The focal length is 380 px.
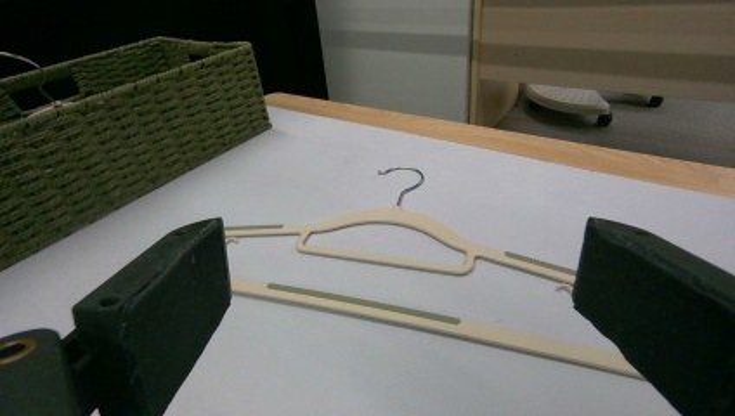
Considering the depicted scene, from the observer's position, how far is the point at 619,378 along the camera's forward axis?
21.4cm

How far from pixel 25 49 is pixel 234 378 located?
114.0 centimetres

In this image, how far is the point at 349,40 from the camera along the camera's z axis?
5.621 feet

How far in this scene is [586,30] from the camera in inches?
47.62

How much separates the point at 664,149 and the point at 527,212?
1590 mm

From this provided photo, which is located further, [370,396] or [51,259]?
[51,259]

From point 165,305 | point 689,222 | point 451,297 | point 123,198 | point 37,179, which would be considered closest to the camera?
point 165,305

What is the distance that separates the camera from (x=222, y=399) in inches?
9.11

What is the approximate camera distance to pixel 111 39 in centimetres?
108.5

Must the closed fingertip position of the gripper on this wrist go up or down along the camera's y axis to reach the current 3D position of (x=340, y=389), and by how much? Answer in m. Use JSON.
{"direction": "down", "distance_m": 0.104}

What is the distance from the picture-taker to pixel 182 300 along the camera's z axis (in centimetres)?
7.4

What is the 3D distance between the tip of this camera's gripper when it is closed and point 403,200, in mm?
270

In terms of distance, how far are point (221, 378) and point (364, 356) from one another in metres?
0.094

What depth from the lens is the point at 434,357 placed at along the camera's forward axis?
0.780ft

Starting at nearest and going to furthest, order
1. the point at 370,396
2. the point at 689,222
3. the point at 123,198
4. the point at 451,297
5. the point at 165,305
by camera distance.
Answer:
the point at 165,305 < the point at 370,396 < the point at 451,297 < the point at 689,222 < the point at 123,198

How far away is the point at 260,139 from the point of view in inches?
21.20

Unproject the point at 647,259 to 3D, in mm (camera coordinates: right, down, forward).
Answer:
(52, 10, 70)

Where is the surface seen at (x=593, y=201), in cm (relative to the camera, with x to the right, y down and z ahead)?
(20.7, -0.5, 34.3)

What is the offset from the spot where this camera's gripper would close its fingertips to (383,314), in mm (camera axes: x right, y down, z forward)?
(3, 70, 155)

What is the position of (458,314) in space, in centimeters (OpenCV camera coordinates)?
(6.4, 7.5, 26.2)

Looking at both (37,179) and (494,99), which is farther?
(494,99)

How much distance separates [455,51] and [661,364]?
1.559 meters

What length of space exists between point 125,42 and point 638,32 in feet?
5.087

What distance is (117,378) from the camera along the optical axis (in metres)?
0.060

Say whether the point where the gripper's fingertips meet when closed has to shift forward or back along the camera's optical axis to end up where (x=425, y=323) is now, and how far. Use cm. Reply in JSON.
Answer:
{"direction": "forward", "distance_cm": 14.6}

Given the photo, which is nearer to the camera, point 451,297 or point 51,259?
point 451,297

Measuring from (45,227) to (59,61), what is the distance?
913mm
